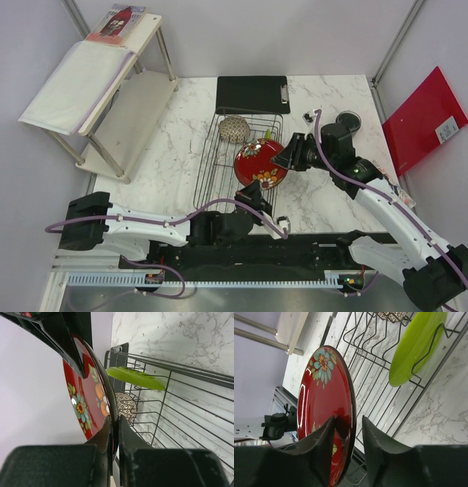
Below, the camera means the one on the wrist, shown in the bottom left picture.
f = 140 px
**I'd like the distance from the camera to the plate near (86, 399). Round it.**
The camera is 21 cm from the plate near (86, 399).

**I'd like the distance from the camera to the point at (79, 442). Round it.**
The camera is 79 cm from the point at (79, 442).

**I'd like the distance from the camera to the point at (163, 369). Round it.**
The camera is 36 cm from the point at (163, 369).

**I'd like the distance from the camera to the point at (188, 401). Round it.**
The camera is 29 cm from the point at (188, 401).

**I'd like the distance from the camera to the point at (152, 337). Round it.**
The camera is 41 cm from the point at (152, 337).

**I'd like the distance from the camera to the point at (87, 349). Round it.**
The camera is 13 cm from the point at (87, 349).

